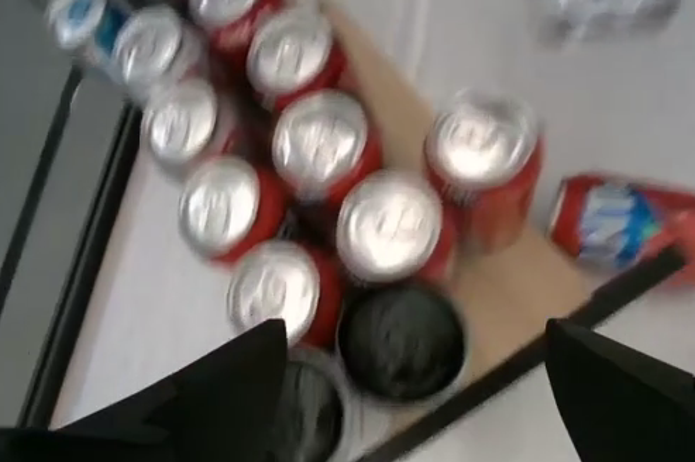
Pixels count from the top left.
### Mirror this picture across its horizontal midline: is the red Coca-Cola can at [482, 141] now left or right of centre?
right

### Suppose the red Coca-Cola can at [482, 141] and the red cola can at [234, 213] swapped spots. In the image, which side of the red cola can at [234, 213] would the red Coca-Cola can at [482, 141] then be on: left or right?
left

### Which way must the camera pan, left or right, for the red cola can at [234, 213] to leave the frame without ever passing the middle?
right

